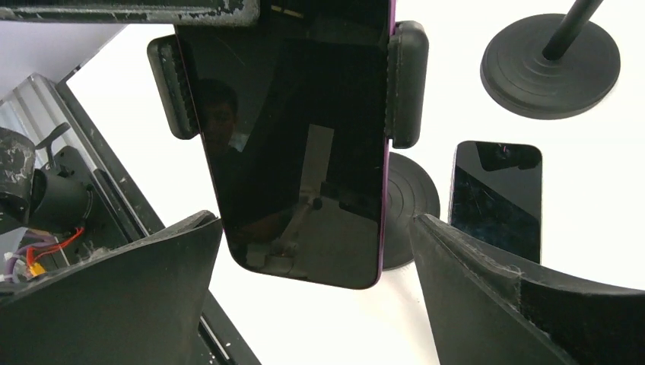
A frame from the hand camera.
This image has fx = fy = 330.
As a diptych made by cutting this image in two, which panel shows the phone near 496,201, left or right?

right

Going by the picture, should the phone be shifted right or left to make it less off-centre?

left

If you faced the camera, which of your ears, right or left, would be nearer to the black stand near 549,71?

left

